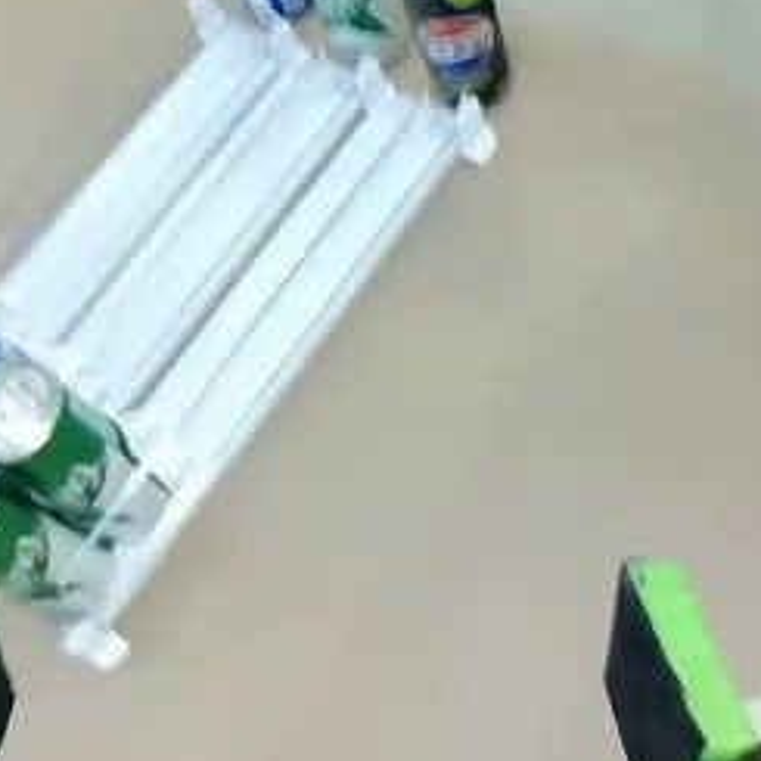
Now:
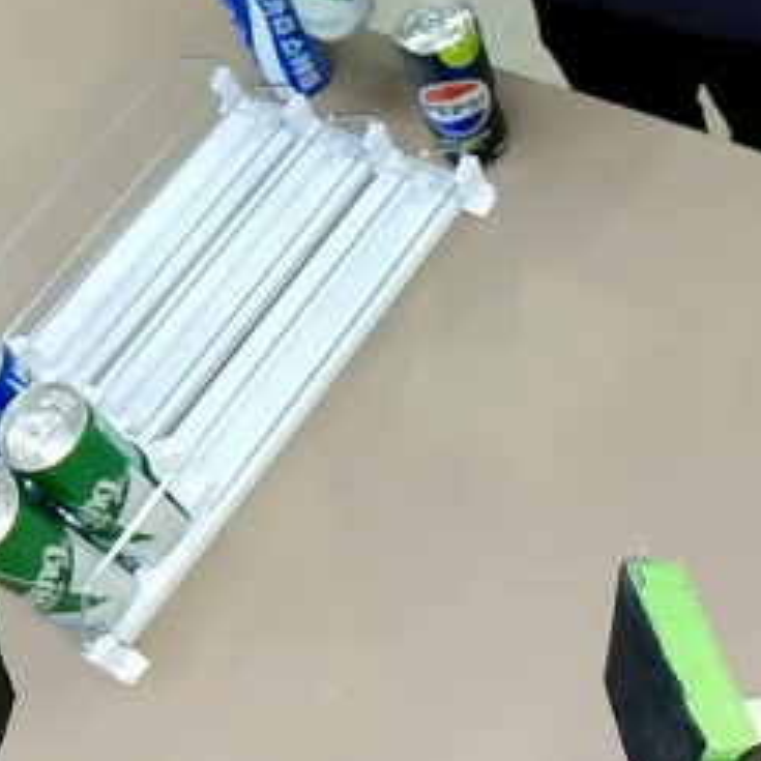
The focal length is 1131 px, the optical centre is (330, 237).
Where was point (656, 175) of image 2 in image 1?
[668, 124]
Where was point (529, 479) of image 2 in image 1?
[533, 459]
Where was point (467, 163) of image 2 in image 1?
[467, 105]
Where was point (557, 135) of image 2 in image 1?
[564, 76]
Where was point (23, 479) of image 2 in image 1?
out of view
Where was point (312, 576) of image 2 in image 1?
[301, 557]
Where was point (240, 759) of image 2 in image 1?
[228, 751]
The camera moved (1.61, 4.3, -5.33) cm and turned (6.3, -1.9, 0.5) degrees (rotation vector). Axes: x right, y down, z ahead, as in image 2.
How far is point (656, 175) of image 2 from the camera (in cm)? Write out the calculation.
Match in image 1: (668, 124)
Lens distortion: too large to triangulate
Estimated depth ≈ 70.0 cm
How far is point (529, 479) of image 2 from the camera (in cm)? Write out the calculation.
Match in image 1: (533, 459)
Lens distortion: small
With the camera's turn undone = (533, 459) rotated by (-6.3, 1.9, -0.5) degrees = (581, 591)
Parallax in y = 591 - 479 = 112 px
Pixels from centre = 591 - 237 = 354 px
Depth = (focal length × move down - pixels from centre × move ahead) / parallax = (1131 × 4.3 - 354 × (-5.33)) / 112 = (4863.3 - (-1886.82)) / 112 = 6750.12 / 112 = 60.3 cm
